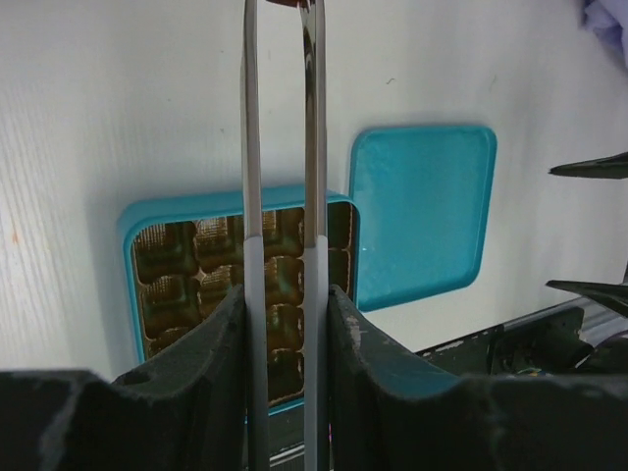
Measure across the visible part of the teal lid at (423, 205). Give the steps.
Actual size: about 19.1 cm
Edges: (422, 126), (426, 296)
Size in the image = sqrt((426 - 422)^2 + (296 - 126)^2) = 170 px
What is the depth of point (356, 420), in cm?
6.7
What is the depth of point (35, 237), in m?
0.296
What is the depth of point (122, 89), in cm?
29.5
